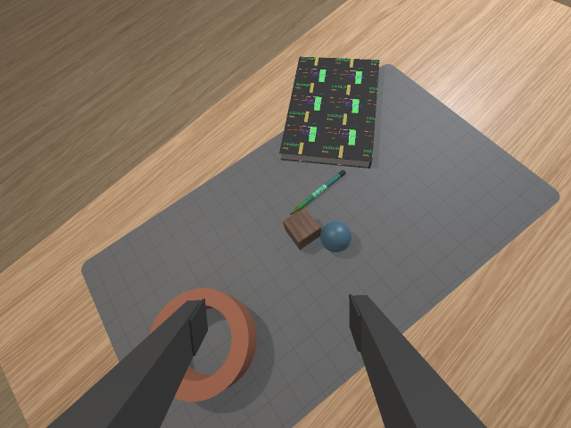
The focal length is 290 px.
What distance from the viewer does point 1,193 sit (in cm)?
163.2

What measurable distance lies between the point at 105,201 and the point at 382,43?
53.9 centimetres

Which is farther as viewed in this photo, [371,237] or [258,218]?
[258,218]

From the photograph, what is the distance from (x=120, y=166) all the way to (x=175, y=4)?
1345mm

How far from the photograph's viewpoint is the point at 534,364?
32.1 cm

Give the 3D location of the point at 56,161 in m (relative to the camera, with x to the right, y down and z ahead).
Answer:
(-1.310, -0.299, 1.677)

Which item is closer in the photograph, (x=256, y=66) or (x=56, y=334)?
(x=56, y=334)

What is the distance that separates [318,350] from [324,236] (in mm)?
135

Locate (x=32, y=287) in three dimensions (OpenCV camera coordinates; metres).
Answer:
(-0.357, 0.104, 0.413)

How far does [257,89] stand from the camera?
1.675 feet

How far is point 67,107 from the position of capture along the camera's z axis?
1.832m

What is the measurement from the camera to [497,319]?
0.341 meters

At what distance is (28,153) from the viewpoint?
1720mm

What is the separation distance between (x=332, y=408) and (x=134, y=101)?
1987 millimetres

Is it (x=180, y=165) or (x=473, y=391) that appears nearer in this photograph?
(x=473, y=391)

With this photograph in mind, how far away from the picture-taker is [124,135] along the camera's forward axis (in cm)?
170.0

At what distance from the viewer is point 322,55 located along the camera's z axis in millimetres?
526
